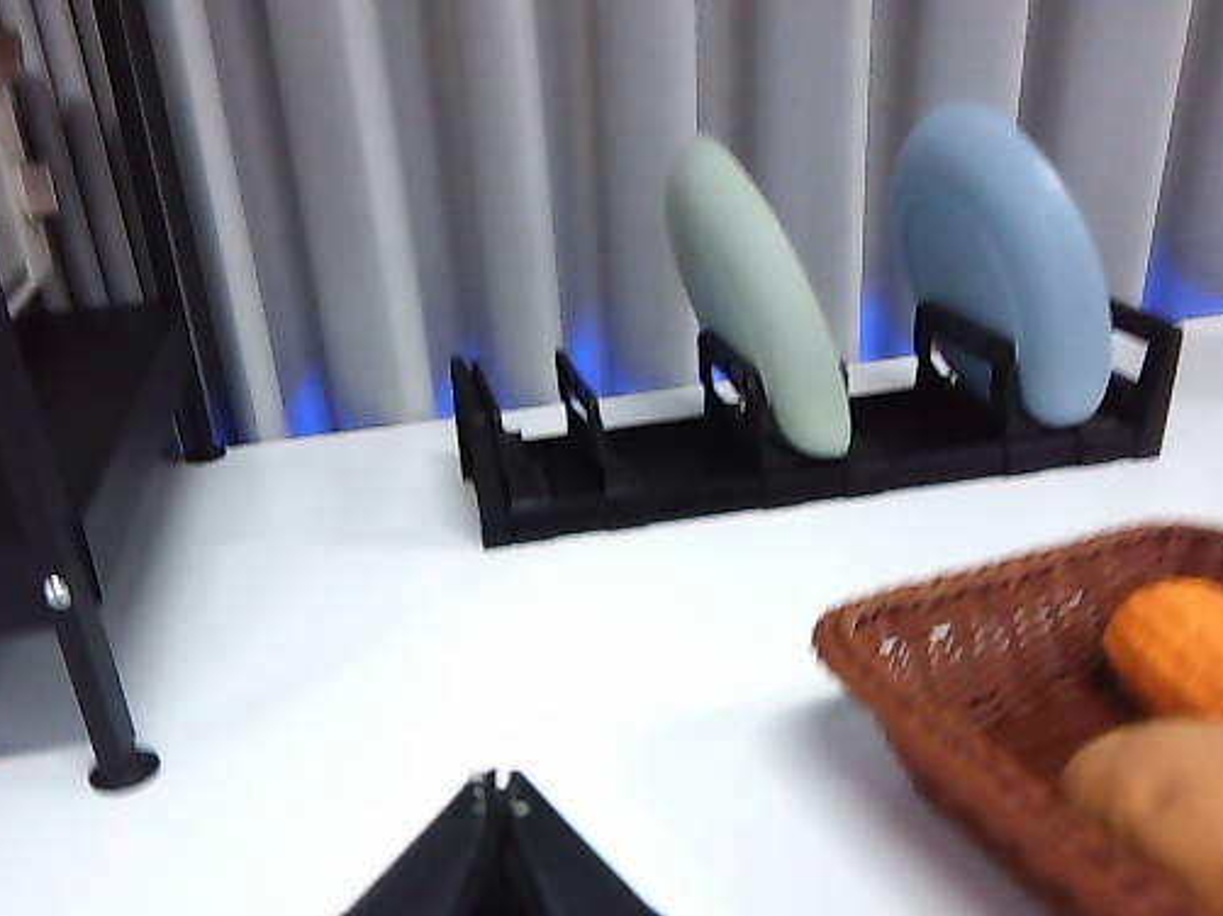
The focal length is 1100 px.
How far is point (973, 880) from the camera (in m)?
0.375
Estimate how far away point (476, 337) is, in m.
0.831
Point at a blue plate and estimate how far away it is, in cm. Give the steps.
Location: (997, 244)
Edge pixels: (905, 149), (1109, 358)
Size in pixels = sqrt((1109 - 905)^2 + (358 - 149)^2) = 292 px
Physical size: about 16.5 cm
Distance = focal length * physical size / size in pixels = 1100 * 16.5 / 292 = 62.2 cm
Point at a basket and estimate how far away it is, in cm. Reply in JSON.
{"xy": [980, 671], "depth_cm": 42.8}
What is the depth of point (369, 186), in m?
0.736
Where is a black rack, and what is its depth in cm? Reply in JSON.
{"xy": [595, 476], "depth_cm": 65.0}
